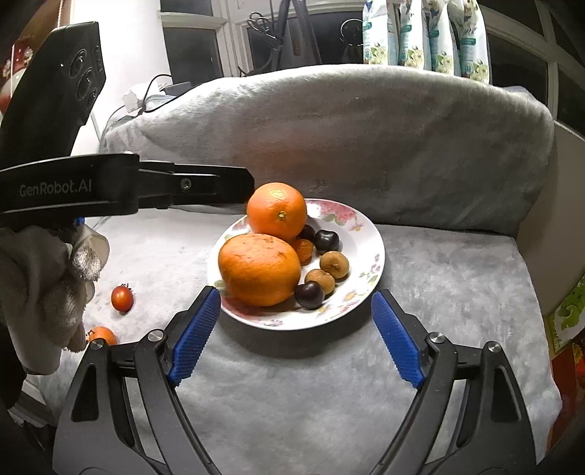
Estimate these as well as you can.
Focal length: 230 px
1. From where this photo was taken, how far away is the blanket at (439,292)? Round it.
roughly 7 in
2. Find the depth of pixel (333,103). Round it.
roughly 8 in
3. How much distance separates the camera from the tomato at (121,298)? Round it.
roughly 8 in
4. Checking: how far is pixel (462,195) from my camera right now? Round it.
roughly 8 in
